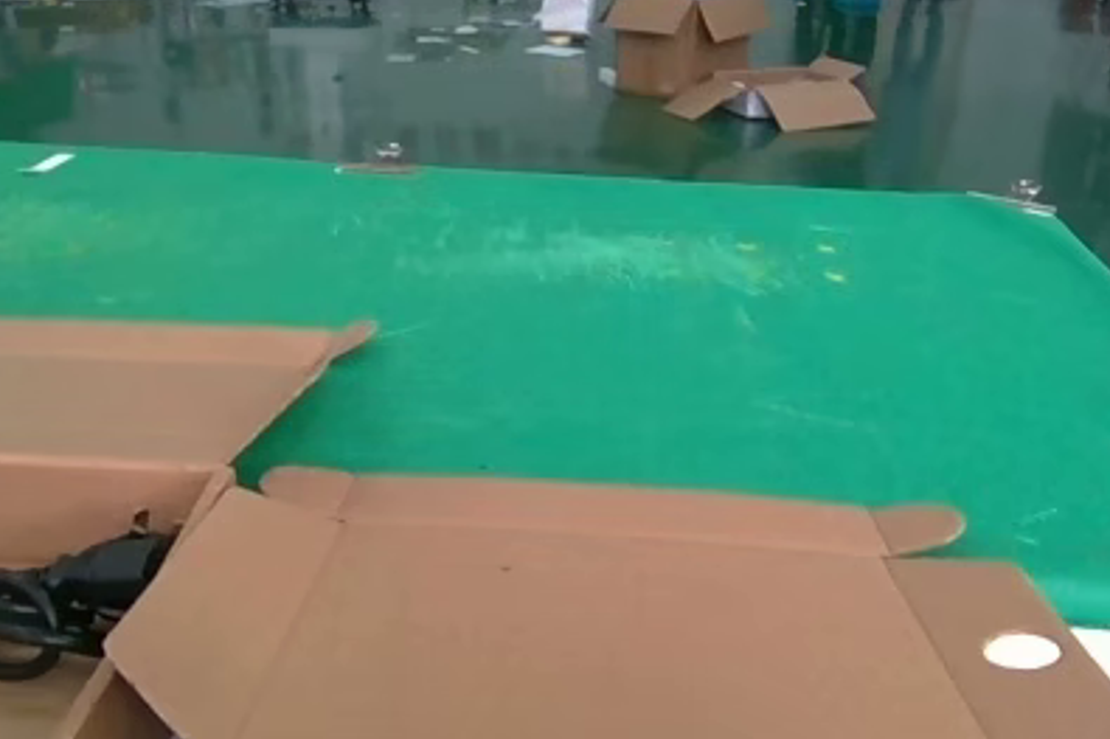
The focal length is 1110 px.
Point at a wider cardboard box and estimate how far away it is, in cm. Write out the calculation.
Location: (673, 40)
Edges: (616, 46), (756, 32)
Apparent size = √((756 − 616)² + (46 − 32)²) = 141 px
True size ≈ 51.2 cm
Distance from the camera = focal length × true size ÷ apparent size = 1110 × 51.2 ÷ 141 = 403.1 cm
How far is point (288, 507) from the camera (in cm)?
45.0
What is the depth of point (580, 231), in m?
0.83
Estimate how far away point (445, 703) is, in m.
0.35
